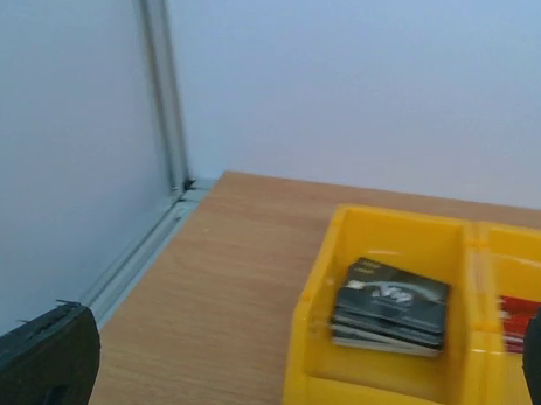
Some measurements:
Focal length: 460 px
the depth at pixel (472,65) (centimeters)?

46.2 cm

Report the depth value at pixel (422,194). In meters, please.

0.563 m

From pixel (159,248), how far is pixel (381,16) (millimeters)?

345 mm

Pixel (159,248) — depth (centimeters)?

51.4 cm

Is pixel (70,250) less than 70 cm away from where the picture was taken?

yes

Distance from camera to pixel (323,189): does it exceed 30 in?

no

